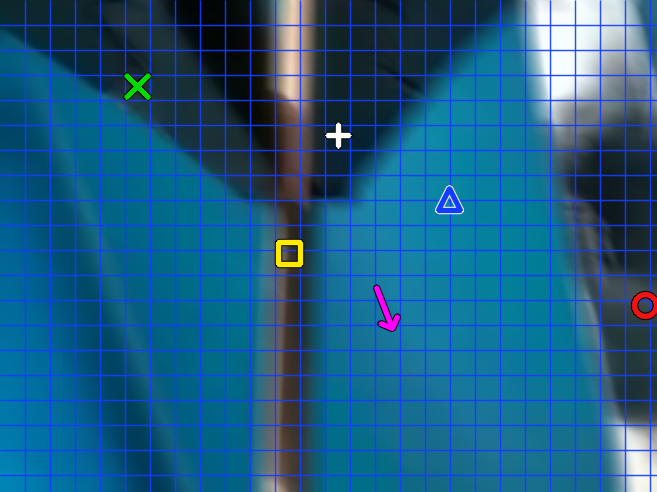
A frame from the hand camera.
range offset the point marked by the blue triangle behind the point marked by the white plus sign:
0.08 meters
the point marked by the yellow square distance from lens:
0.10 meters
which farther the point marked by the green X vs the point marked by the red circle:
the point marked by the red circle
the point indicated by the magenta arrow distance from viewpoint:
0.16 meters
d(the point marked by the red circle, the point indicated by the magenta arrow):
0.05 meters
